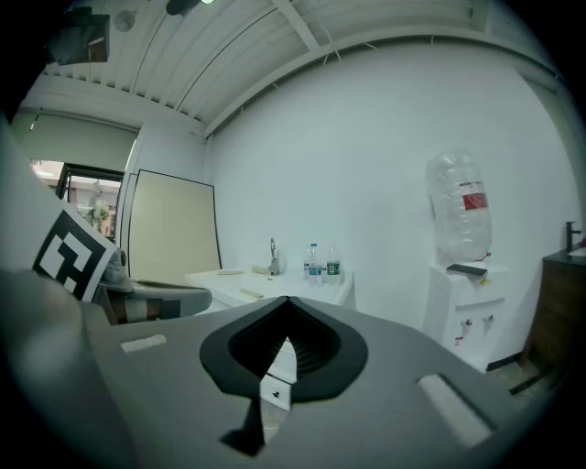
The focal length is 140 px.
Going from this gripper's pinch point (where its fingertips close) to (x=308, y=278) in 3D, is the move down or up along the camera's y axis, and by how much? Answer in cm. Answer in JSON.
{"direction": "down", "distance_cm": 21.4}

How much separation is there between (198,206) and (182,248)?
1.656 ft

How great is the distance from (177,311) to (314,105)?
1.323 m

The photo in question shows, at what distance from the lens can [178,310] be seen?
103 mm

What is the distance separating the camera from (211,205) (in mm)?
1500

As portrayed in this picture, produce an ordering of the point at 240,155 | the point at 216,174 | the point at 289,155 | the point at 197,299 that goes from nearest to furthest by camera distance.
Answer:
1. the point at 197,299
2. the point at 289,155
3. the point at 240,155
4. the point at 216,174

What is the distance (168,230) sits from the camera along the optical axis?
107.8 cm

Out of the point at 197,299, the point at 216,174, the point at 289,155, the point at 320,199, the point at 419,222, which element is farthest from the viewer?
the point at 216,174

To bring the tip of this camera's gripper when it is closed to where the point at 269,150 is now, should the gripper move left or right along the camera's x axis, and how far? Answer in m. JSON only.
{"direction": "left", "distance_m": 0.191}

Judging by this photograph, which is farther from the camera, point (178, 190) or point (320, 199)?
point (178, 190)

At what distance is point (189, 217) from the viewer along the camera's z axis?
50.00 inches

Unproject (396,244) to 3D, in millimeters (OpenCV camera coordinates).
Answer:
(526, 60, 604)

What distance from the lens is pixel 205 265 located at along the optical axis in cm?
130.0

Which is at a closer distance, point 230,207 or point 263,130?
point 263,130

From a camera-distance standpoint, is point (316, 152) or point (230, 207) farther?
point (230, 207)

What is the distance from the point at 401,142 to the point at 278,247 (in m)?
1.025

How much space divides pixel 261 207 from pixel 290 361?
3.307 feet

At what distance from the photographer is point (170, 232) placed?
3.571ft

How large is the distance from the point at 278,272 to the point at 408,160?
1053mm

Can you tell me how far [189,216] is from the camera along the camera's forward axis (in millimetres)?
1271

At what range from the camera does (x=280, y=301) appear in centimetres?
9.8

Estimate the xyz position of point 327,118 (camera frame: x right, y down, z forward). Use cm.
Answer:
(24.0, -79.6, 79.4)

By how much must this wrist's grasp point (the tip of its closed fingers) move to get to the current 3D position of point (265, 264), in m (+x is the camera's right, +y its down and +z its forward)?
(-0.214, 0.200, 0.961)

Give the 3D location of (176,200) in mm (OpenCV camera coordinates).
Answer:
(-1224, -338, 1181)

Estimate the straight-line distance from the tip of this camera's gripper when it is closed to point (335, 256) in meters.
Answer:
0.615

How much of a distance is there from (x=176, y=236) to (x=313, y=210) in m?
1.319

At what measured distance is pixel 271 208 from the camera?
104.1cm
